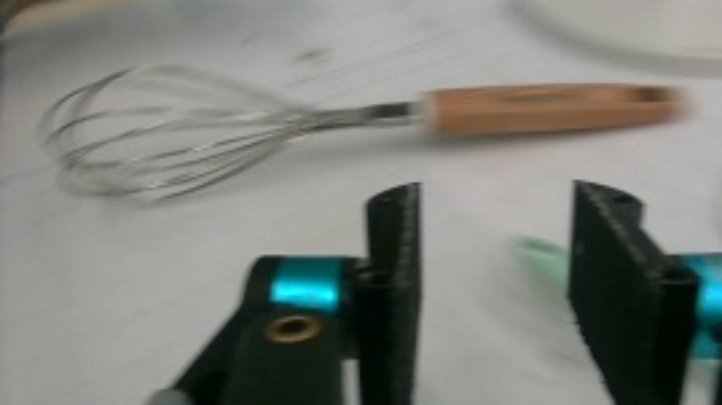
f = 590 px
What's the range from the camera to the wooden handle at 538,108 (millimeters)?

Around 252 millimeters.

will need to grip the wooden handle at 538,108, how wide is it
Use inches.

About 0.8 inches, judging by the image.

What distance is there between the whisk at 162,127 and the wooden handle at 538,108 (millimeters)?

It's about 186 millimeters.

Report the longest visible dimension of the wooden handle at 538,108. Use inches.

It's about 4.5 inches long.

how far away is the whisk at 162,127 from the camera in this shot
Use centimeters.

Maybe 29.2 centimeters.

